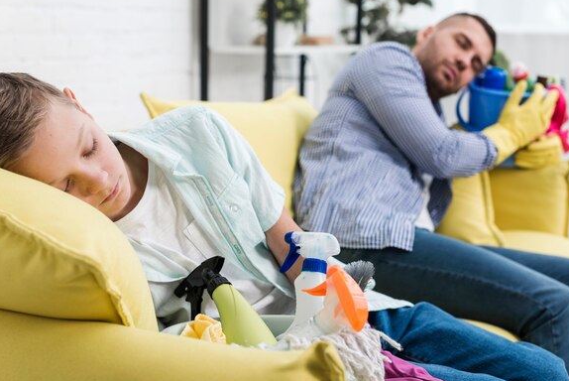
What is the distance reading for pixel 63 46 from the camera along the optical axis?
7.64 feet

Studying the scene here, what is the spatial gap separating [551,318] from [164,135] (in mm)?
928

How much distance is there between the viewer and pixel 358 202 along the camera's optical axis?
1.79 meters

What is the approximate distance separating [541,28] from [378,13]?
0.92 meters

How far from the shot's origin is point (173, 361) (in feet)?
2.73

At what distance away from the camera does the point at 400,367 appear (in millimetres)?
1049

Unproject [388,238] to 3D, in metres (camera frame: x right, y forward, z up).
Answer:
(0.23, 1.72, -0.11)

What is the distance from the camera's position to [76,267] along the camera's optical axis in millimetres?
849

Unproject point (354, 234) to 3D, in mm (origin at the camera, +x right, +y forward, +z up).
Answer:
(158, 1720, -100)

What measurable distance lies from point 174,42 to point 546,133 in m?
1.46

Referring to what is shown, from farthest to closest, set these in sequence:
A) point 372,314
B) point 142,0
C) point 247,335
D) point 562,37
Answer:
point 562,37
point 142,0
point 372,314
point 247,335

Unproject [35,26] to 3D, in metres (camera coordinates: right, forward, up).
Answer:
(-0.72, 2.21, 0.48)

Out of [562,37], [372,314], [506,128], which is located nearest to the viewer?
[372,314]

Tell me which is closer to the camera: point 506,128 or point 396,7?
point 506,128

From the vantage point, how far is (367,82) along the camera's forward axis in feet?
6.47

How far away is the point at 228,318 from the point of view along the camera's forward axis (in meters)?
1.03

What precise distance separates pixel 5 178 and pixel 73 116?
0.18 metres

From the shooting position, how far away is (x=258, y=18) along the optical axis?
3.27 m

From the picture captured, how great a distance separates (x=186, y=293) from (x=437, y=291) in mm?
720

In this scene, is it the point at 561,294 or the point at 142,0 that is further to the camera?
the point at 142,0

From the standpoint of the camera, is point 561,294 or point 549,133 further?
point 549,133

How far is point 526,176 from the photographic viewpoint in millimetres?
2358

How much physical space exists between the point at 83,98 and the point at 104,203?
1370 mm
